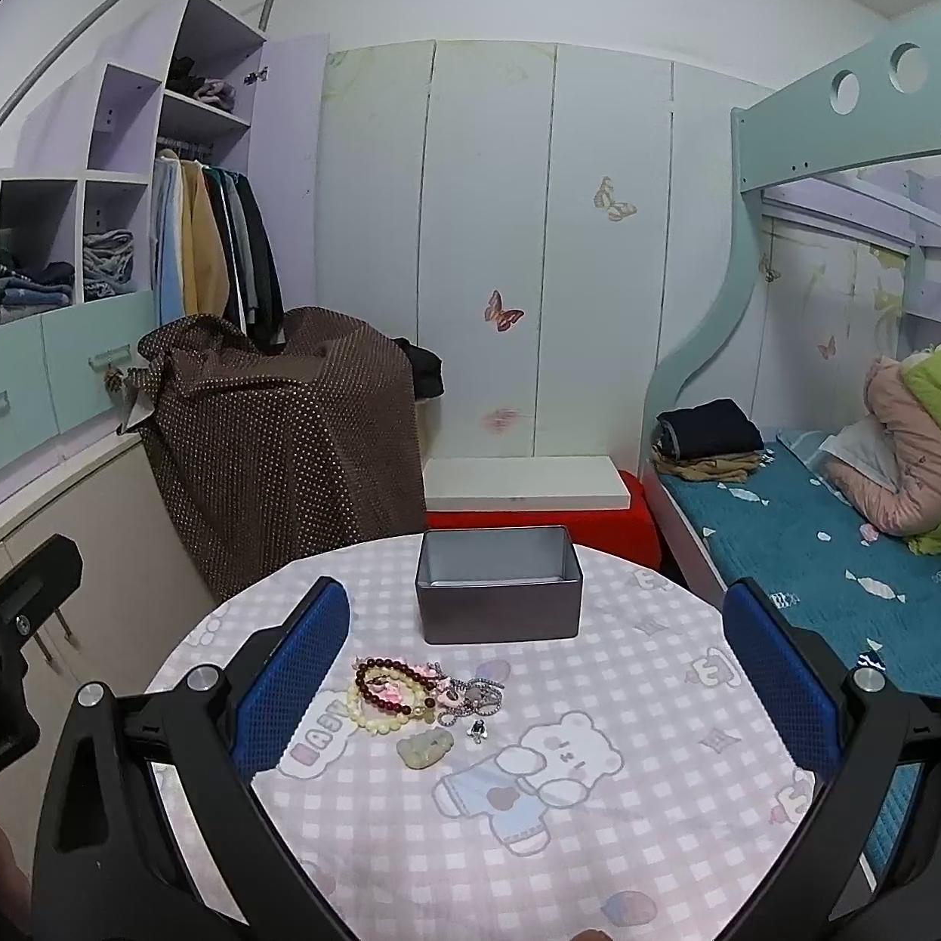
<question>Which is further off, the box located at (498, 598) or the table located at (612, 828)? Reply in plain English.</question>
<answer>Of the pair the box located at (498, 598) and the table located at (612, 828), the one farther out is the box.</answer>
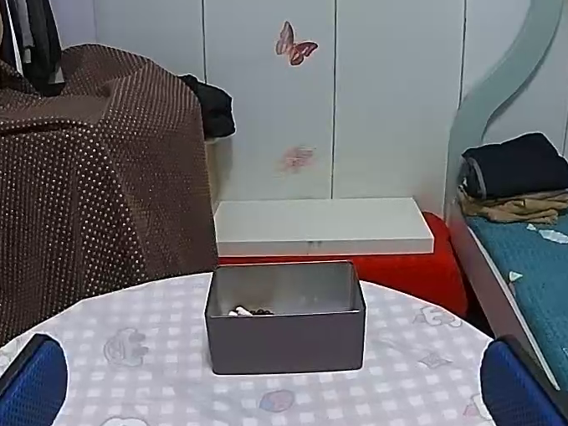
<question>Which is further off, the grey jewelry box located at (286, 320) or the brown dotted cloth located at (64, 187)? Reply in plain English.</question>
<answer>Of the pair the grey jewelry box located at (286, 320) and the brown dotted cloth located at (64, 187), the one farther out is the brown dotted cloth.</answer>
